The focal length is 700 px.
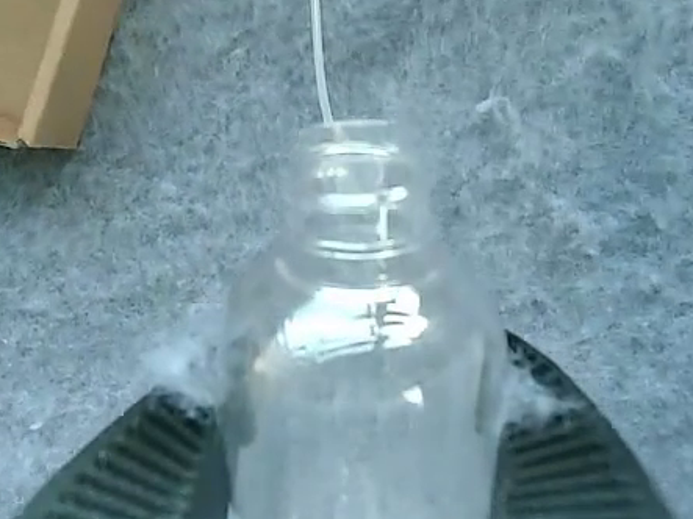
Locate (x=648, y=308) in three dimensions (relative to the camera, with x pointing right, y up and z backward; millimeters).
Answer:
(103, -17, -251)

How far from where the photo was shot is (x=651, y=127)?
24.4 cm

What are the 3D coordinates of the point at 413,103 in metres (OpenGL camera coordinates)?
(0.023, 0.054, -0.245)

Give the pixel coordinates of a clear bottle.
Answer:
[346, 349]

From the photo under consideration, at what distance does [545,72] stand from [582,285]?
0.242 ft

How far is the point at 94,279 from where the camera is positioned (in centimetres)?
25.7

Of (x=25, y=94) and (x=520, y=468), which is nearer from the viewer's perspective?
(x=520, y=468)

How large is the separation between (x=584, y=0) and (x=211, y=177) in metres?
0.139

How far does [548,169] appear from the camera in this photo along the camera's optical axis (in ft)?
0.808

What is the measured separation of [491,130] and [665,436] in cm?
12.3

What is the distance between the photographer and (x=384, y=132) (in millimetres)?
246

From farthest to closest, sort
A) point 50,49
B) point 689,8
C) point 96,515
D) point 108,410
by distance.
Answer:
point 108,410
point 689,8
point 50,49
point 96,515

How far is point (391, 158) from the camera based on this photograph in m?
0.247

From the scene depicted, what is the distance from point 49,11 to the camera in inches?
9.64

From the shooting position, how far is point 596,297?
0.825 feet

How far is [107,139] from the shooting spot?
25.0cm

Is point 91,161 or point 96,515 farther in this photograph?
point 91,161
